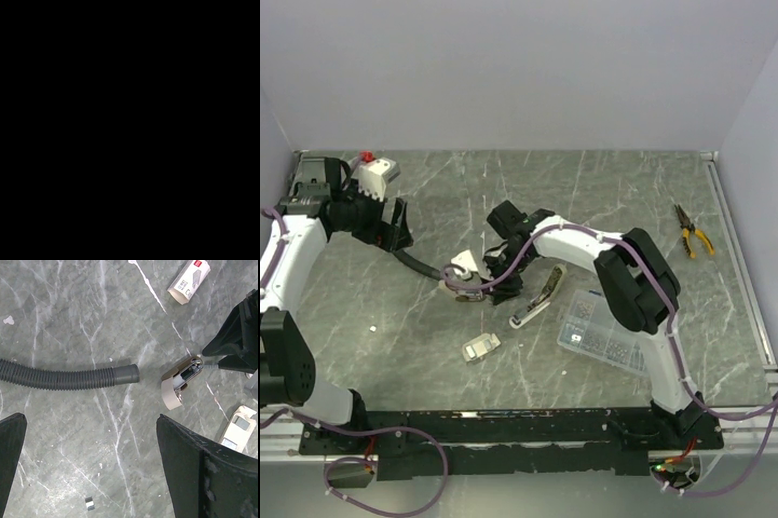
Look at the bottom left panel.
Query: Work out how far pixel (23, 417) is from the camera's viewpoint.
a. 17 millimeters
b. 68 millimeters
c. 136 millimeters
d. 34 millimeters
Result: c.
Query: what is distance between the black corrugated hose located at (6, 367) and the stapler located at (179, 380)
a. 218 millimeters
b. 145 millimeters
Result: a.
Query: The stapler located at (179, 380) further away than the black corrugated hose located at (6, 367)?
a. Yes
b. No
Result: a.
Query: need distance the white red-labelled box located at (190, 278) to pixel (227, 321)
a. 143 millimeters
b. 73 millimeters
c. 37 millimeters
Result: b.
Query: I want to know how far pixel (227, 321) is from the camera.
a. 102 millimeters
b. 178 millimeters
c. 310 millimeters
d. 59 millimeters
Result: c.
